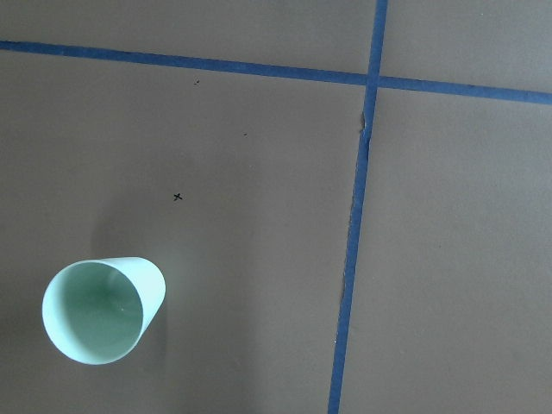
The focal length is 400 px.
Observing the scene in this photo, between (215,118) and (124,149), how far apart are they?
0.289ft

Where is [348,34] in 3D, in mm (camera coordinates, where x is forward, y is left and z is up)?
(356, -64, 154)

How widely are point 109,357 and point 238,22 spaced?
11.68 inches

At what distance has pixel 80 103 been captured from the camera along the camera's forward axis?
14.41 inches

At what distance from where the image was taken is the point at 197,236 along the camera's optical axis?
1.202 feet

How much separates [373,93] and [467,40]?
9.6 cm

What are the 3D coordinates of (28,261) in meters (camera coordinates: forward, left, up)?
(0.372, 0.232, -0.052)

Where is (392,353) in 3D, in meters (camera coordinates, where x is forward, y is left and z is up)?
(0.364, -0.105, -0.135)

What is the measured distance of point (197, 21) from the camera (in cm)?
36.0

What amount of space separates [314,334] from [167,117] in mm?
239

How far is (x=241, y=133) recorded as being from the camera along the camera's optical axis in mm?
362

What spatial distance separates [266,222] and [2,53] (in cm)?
29.1

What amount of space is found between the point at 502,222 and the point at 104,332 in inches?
14.01

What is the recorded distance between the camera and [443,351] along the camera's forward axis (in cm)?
36.3

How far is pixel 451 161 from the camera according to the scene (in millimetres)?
357

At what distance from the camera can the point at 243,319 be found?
0.367 metres

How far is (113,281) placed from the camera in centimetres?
36.4

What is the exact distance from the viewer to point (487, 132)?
13.99 inches
